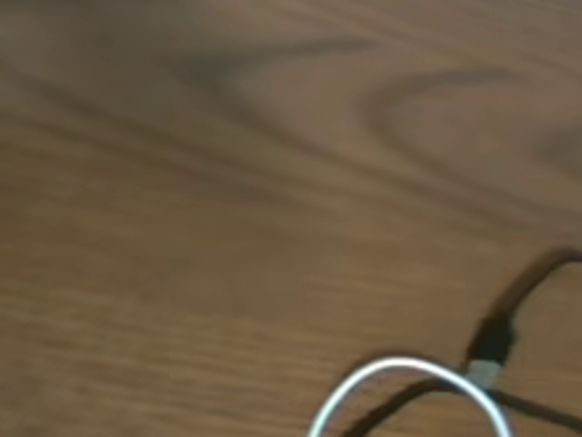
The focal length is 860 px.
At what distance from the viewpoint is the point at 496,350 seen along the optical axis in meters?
0.422

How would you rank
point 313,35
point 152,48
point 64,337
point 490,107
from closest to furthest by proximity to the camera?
point 64,337
point 152,48
point 313,35
point 490,107

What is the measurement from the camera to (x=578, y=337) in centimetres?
44.6

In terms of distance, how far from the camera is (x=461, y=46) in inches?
18.75

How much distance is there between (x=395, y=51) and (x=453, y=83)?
3.6cm

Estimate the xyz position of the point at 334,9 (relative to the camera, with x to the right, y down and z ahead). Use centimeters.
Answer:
(2.1, -10.7, 45.0)

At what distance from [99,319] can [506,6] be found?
0.294m

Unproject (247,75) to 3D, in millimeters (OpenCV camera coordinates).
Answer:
(-22, -69, 416)

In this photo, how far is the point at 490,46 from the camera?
1.589 feet

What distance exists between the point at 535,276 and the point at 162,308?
19.5 cm

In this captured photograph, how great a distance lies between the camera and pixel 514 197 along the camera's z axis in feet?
1.503

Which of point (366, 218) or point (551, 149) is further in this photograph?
point (551, 149)

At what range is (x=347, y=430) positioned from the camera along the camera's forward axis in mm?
380

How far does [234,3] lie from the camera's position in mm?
426

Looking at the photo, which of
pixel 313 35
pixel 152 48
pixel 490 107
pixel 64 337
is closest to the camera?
pixel 64 337

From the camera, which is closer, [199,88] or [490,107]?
[199,88]

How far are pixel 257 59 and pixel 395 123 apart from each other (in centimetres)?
7.7

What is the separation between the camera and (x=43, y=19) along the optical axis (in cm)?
38.1

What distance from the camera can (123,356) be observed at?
0.348 m

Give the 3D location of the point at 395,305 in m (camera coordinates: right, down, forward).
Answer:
(0.047, 0.041, 0.410)

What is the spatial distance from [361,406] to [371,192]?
0.103m

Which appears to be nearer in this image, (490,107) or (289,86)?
(289,86)

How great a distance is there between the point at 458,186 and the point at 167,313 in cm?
16.9
